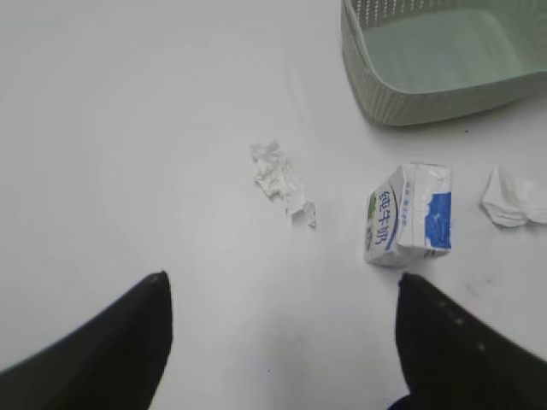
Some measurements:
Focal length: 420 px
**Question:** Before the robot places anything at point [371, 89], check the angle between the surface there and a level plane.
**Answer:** 81 deg

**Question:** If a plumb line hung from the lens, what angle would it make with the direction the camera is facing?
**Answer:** 15 deg

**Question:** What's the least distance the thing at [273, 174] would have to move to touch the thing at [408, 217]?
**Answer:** 4.6 cm

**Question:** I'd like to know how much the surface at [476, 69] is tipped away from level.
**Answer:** 0 deg

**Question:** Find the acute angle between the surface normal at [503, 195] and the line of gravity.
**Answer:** 10 deg

